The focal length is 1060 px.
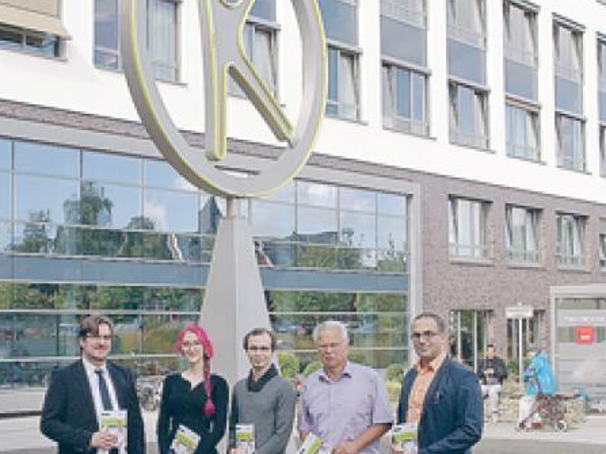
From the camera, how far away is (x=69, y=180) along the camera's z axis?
22855mm

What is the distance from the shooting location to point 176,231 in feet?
82.5

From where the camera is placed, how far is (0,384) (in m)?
21.0

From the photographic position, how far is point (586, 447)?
53.1ft

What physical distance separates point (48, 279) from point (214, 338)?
13.1m

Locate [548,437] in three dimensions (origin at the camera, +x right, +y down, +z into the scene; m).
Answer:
(4.13, 3.56, 18.08)

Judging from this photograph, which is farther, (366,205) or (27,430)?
(366,205)

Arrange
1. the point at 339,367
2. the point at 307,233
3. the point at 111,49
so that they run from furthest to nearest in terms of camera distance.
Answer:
the point at 307,233
the point at 111,49
the point at 339,367

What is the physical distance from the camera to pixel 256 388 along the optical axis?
19.9 ft

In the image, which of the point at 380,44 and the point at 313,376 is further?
the point at 380,44

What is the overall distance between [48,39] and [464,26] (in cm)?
1671

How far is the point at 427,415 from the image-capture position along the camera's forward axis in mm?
5613

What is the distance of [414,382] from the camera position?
5.86m

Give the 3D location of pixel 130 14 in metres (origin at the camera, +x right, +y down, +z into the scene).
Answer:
(-1.51, -1.86, 9.26)

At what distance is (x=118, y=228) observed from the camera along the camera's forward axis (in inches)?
938

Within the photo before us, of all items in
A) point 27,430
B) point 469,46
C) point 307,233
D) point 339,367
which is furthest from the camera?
point 469,46

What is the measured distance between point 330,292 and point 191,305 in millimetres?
5327

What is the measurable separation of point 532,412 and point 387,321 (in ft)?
40.2

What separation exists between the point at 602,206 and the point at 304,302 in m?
17.1

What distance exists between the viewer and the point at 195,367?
600 centimetres

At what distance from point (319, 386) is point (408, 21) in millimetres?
27994

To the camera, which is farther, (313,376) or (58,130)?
(58,130)

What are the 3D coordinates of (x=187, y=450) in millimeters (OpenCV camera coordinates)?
(-642, 1247, 5814)
